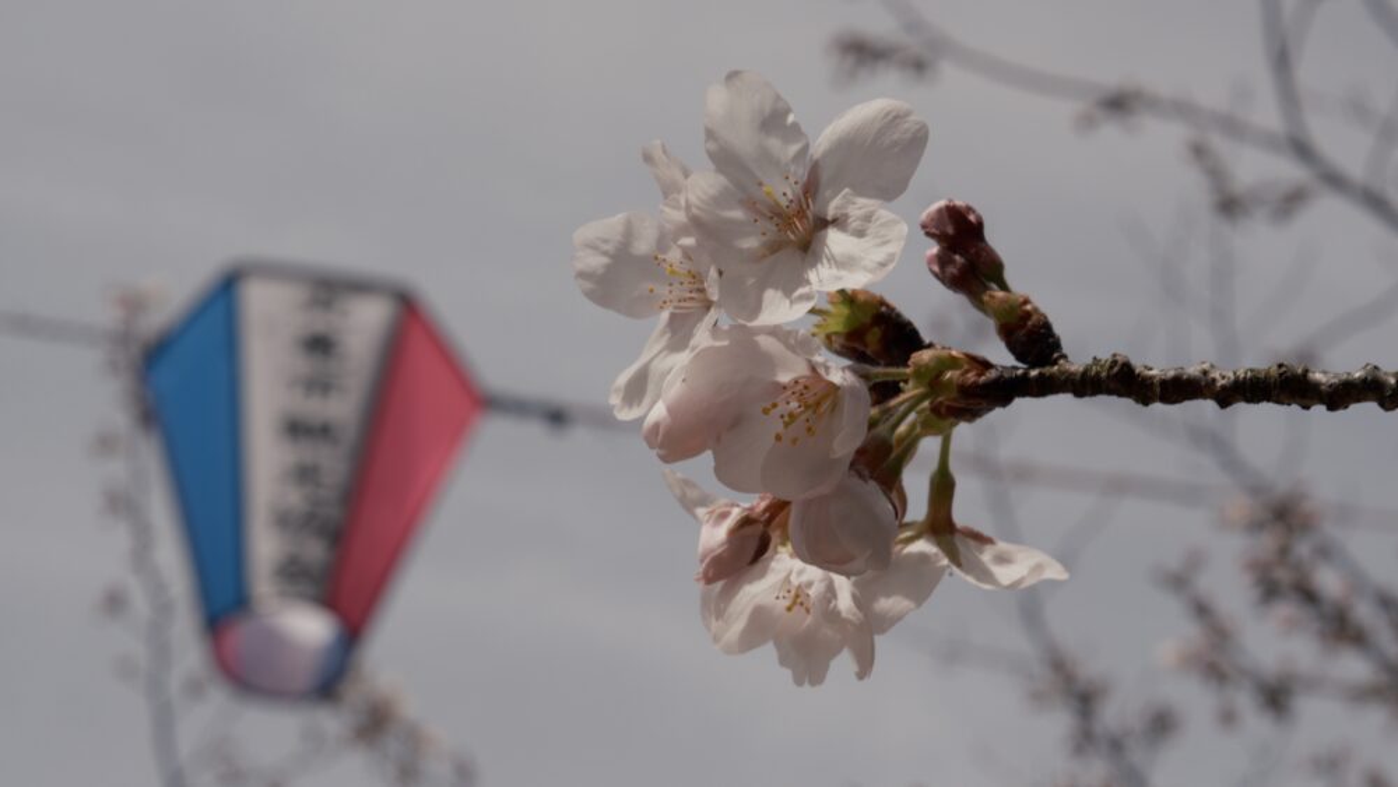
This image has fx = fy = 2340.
straight-line distance the white cherry blossom near x=649, y=283 to the cherry blossom cluster near x=787, y=378 = 3.9cm
sensor-to-cherry blossom cluster near x=787, y=378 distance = 27.9cm
the surface at x=733, y=410 ↔ the white petal near x=719, y=389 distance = 0.3cm
camera-to-unopened bud near x=867, y=329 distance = 30.1cm
